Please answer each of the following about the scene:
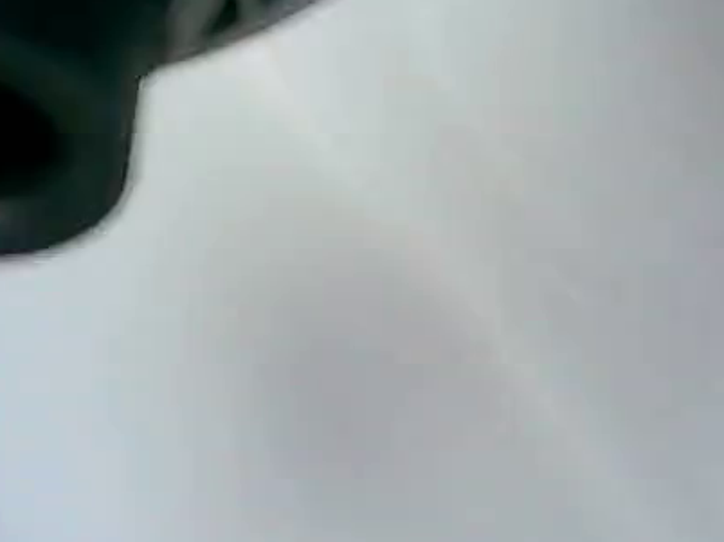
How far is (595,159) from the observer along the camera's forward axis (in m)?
0.208

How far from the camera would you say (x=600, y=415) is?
21.8 cm

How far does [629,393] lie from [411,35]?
0.110m

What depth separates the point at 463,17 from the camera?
0.682 feet

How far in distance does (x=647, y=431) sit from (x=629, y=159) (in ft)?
0.239

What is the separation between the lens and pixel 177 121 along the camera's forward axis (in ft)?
0.739

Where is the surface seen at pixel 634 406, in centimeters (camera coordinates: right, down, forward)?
(7.3, 3.6, 21.6)

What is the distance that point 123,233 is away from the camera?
234 millimetres

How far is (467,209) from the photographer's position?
0.216m

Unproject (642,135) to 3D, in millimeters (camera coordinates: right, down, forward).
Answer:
(71, -34, 205)

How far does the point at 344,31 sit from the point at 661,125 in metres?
0.084

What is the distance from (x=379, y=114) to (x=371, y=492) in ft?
0.349

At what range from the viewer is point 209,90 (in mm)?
222

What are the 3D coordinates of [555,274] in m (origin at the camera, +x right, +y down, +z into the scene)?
(0.051, 0.001, 0.215)

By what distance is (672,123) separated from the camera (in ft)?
0.668

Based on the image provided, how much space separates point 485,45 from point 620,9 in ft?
0.111

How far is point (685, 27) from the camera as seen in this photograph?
20.0 centimetres

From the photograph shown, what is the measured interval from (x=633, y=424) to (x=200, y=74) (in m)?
0.149
